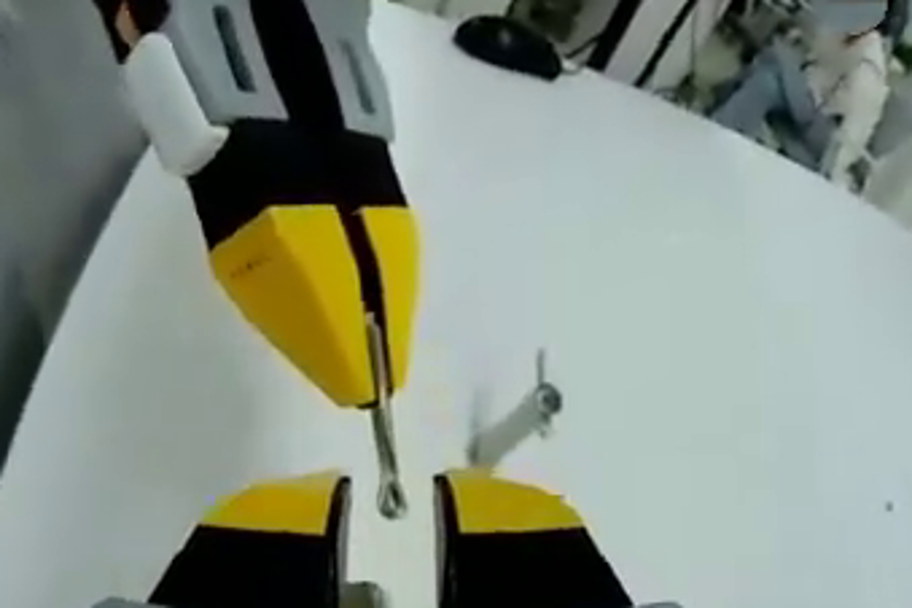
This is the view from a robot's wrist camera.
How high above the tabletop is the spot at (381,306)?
It's 128 millimetres up.
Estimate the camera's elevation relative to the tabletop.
The camera is at 233 millimetres.
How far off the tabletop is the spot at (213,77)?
It's 162 millimetres up.
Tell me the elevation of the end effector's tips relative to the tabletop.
The tips are 105 millimetres up.
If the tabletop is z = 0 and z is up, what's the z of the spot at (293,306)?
Its height is 134 millimetres.
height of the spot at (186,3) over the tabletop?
It's 171 millimetres up.
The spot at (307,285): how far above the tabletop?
It's 140 millimetres up.
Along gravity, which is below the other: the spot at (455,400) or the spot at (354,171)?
The spot at (455,400) is lower.
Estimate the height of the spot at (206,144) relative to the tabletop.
Its height is 153 millimetres.
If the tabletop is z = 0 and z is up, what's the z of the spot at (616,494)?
Its height is 0 millimetres.
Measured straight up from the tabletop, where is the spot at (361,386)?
Its height is 124 millimetres.
